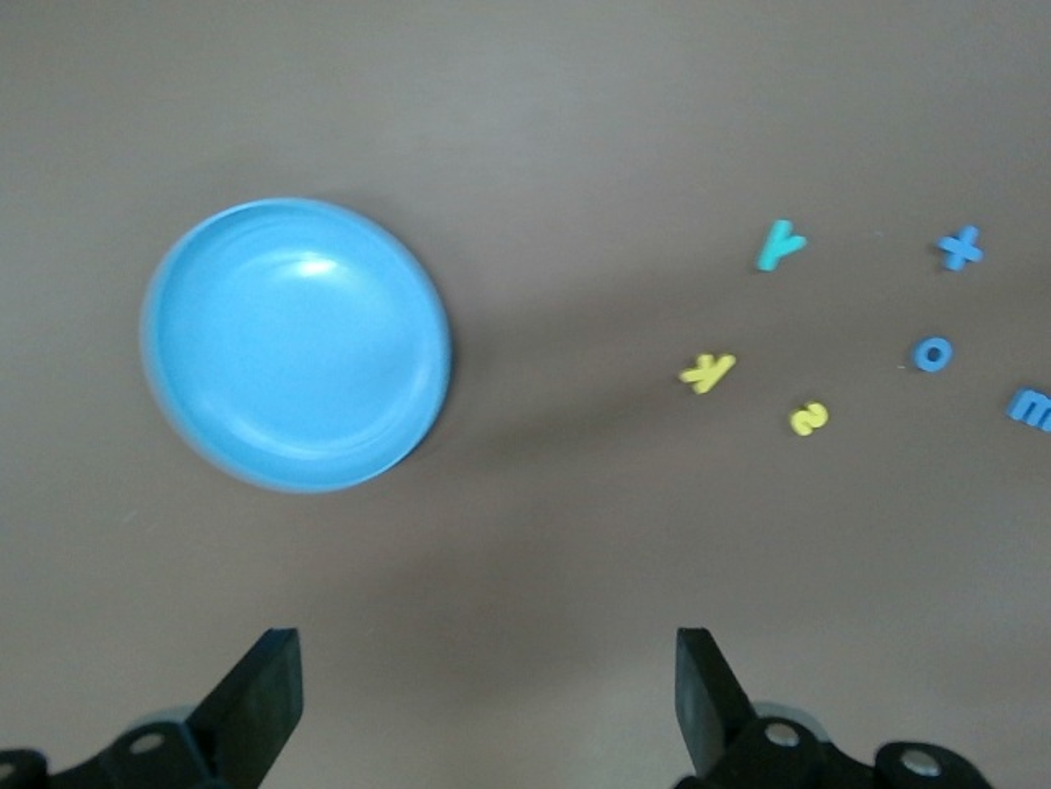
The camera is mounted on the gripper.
- Not the length, the width: how wide is the blue plate?
- ~0.198 m
- Depth reading at the blue plate?
- ~0.441 m
